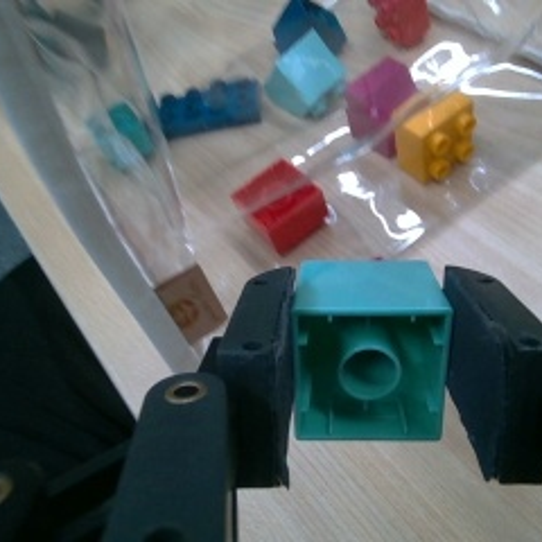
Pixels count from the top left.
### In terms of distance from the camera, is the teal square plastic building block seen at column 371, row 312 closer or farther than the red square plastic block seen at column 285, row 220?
closer

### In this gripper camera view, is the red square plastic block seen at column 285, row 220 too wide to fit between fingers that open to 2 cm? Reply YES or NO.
YES

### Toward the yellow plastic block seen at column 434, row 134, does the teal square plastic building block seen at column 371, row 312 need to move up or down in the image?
up

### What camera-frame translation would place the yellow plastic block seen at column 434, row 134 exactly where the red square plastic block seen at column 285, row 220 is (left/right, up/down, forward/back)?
left 6.5 cm, down 3.7 cm, forward 0.4 cm

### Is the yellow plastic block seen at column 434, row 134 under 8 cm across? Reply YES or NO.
YES

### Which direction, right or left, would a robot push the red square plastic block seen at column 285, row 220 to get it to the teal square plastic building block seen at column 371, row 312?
right

